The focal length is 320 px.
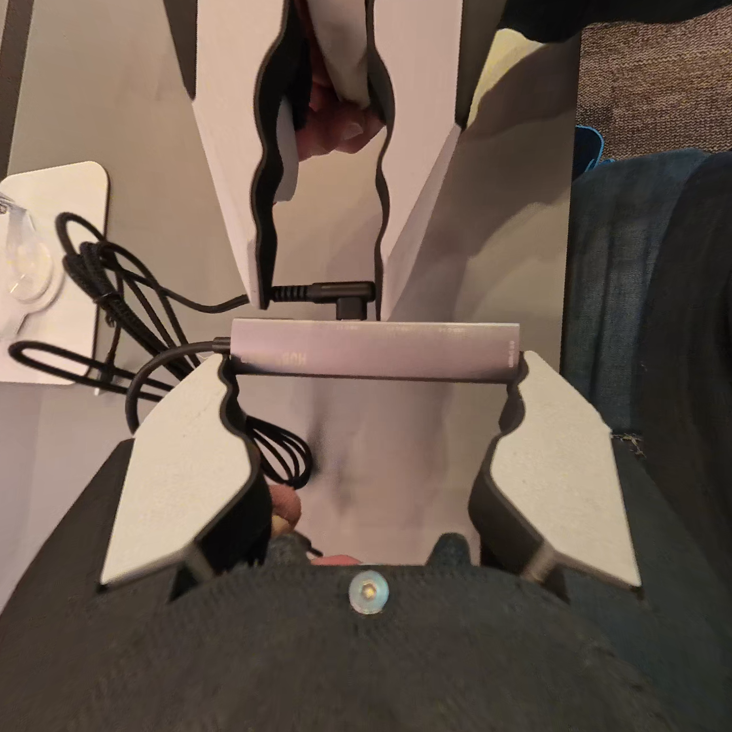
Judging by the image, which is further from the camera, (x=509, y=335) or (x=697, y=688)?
(x=509, y=335)

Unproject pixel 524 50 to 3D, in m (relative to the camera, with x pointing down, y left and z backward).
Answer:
(-0.225, -0.113, -0.228)

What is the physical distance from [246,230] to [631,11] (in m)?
0.251

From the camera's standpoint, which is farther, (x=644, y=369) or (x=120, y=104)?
(x=120, y=104)

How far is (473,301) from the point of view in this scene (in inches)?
8.82

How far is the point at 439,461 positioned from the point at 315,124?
20.3 cm

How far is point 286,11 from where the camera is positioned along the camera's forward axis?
0.092 m

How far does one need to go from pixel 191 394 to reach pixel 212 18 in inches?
4.25

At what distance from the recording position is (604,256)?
0.790ft

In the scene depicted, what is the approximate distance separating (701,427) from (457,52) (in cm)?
22.7

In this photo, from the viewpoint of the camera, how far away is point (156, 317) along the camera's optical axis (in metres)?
0.227

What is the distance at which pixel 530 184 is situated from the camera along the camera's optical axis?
22.0 centimetres

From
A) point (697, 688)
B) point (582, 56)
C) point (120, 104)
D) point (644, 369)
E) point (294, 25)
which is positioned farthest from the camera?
point (582, 56)

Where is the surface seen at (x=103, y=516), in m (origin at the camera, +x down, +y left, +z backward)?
(0.030, 0.052, -0.064)

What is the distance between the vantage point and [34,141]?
36.3 cm

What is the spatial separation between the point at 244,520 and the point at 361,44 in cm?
15.8

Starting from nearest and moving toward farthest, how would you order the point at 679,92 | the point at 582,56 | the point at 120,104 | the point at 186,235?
1. the point at 186,235
2. the point at 120,104
3. the point at 679,92
4. the point at 582,56

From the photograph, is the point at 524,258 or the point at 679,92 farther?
the point at 679,92

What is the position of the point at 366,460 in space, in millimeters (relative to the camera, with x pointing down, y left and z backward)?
(70, -1, -235)

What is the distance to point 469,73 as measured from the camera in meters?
0.093

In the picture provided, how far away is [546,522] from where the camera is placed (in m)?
0.061

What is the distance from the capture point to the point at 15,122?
374mm

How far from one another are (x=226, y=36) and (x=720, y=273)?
0.276 metres
